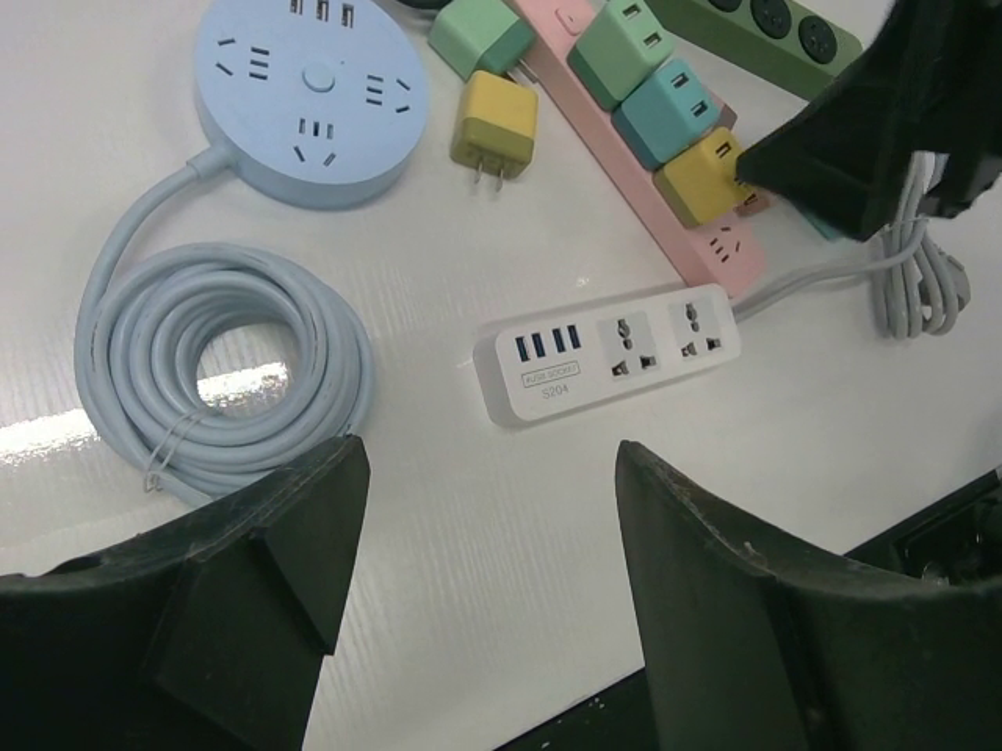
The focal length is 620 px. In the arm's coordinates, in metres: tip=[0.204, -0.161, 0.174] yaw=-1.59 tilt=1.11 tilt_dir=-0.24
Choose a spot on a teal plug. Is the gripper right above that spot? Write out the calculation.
Teal plug: pixel (666, 116)
Going straight down, the gripper lands at: (366, 466)
Offset right in the picture ≈ 0.136 m
Offset up in the picture ≈ 0.187 m
Picture right, in the arm's axes = (cos(yaw), sin(yaw)) = (cos(-1.59), sin(-1.59)) = (-0.019, -1.000)
Picture up, in the arm's axes = (-sin(yaw), cos(yaw)) = (1.000, -0.019)
Move = offset right × picture right + offset up × picture up = 0.136 × (-0.019, -1.000) + 0.187 × (1.000, -0.019) = (0.184, -0.140) m
New position = tip + move = (0.204, -0.161) + (0.184, -0.140) = (0.388, -0.301) m
Distance to move = √(0.184² + (-0.140)²) = 0.231 m
Lined up (within 0.02 m)? 0.231 ≥ 0.02, so no
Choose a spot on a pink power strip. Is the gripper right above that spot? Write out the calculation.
Pink power strip: pixel (722, 254)
Going straight down, the gripper lands at: (366, 466)
Offset right in the picture ≈ 0.205 m
Offset up in the picture ≈ 0.134 m
Picture right, in the arm's axes = (cos(yaw), sin(yaw)) = (cos(-1.59), sin(-1.59)) = (-0.019, -1.000)
Picture up, in the arm's axes = (-sin(yaw), cos(yaw)) = (1.000, -0.019)
Move = offset right × picture right + offset up × picture up = 0.205 × (-0.019, -1.000) + 0.134 × (1.000, -0.019) = (0.130, -0.208) m
New position = tip + move = (0.204, -0.161) + (0.130, -0.208) = (0.334, -0.369) m
Distance to move = √(0.130² + (-0.208)²) = 0.245 m
Lined up (within 0.02 m)? 0.245 ≥ 0.02, so no
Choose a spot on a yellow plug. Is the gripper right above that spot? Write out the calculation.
Yellow plug: pixel (697, 183)
Going straight down, the gripper lands at: (366, 466)
Offset right in the picture ≈ 0.162 m
Offset up in the picture ≈ 0.157 m
Picture right, in the arm's axes = (cos(yaw), sin(yaw)) = (cos(-1.59), sin(-1.59)) = (-0.019, -1.000)
Picture up, in the arm's axes = (-sin(yaw), cos(yaw)) = (1.000, -0.019)
Move = offset right × picture right + offset up × picture up = 0.162 × (-0.019, -1.000) + 0.157 × (1.000, -0.019) = (0.154, -0.165) m
New position = tip + move = (0.204, -0.161) + (0.154, -0.165) = (0.358, -0.326) m
Distance to move = √(0.154² + (-0.165)²) = 0.226 m
Lined up (within 0.02 m)? 0.226 ≥ 0.02, so no
